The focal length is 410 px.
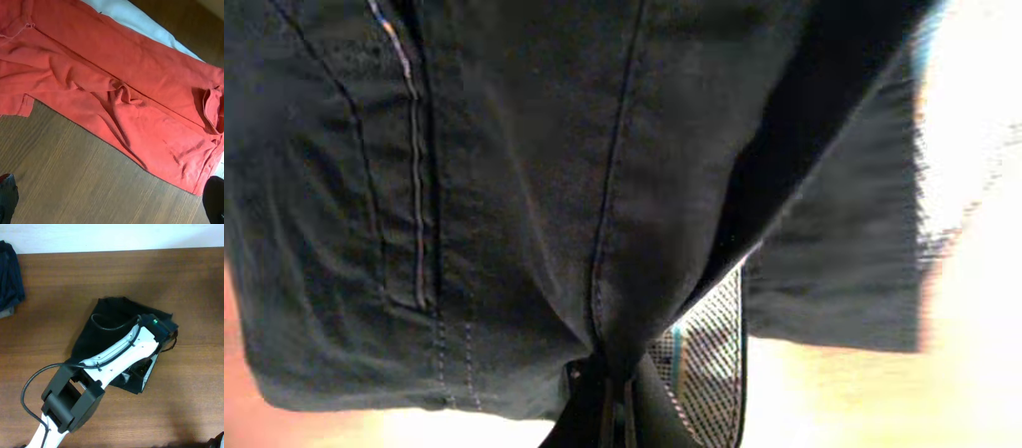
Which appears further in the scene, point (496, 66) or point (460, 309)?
point (460, 309)

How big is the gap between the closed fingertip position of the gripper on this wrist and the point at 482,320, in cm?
8.4

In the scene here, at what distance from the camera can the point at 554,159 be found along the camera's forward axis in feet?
0.437

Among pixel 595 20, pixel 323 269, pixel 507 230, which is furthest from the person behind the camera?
pixel 323 269

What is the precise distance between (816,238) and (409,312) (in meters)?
0.155

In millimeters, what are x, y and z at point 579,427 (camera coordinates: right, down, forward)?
(-7, 30, 60)

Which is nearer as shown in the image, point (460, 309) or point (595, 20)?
point (595, 20)

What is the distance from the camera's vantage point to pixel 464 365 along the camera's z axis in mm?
164

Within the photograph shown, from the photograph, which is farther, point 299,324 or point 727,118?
point 299,324

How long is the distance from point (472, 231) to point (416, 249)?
1.02 inches

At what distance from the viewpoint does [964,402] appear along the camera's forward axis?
0.153 metres

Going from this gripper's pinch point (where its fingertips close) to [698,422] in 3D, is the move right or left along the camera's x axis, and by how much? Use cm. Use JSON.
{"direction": "right", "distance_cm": 2.4}

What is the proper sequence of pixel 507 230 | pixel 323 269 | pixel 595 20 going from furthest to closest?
pixel 323 269
pixel 507 230
pixel 595 20

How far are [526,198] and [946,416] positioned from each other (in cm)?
18.3

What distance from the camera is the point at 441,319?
0.526 feet

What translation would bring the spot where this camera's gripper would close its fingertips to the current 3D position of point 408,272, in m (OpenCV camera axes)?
(-0.084, -0.015, 0.063)

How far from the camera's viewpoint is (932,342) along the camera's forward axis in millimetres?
137

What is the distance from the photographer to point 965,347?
137 millimetres

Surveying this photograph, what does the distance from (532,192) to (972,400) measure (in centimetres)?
18.1

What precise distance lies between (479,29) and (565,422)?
11.1cm

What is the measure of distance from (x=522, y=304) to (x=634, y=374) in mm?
89

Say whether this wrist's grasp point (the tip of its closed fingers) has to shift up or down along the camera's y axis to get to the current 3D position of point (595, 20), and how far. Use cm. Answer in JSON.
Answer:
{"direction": "up", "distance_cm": 9.1}

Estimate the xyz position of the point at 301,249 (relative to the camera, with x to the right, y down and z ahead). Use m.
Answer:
(-0.137, 0.010, 0.169)

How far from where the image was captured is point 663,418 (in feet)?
0.203

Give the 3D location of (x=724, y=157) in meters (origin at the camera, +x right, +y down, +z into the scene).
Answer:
(0.031, -0.021, 0.125)

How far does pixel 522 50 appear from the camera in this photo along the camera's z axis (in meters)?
0.119

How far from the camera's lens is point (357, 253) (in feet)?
0.536
